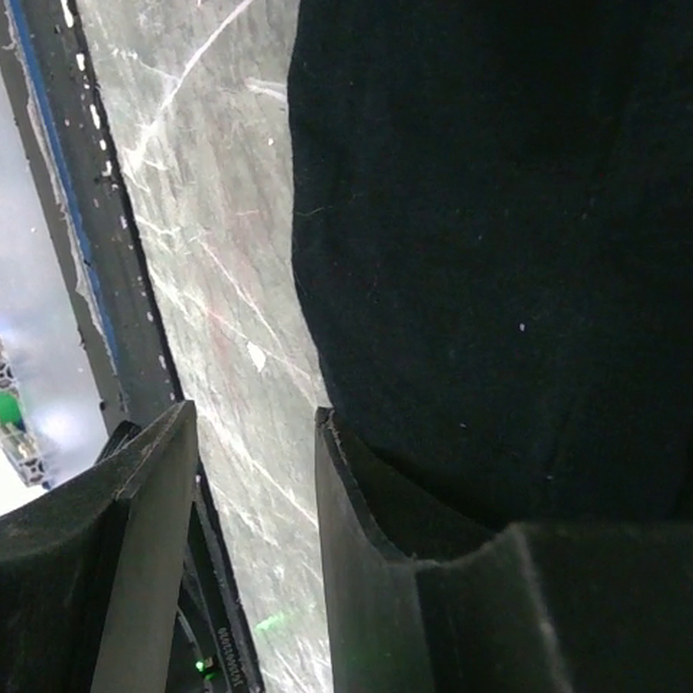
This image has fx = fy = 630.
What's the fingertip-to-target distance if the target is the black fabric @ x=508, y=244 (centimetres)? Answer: 7.3 cm
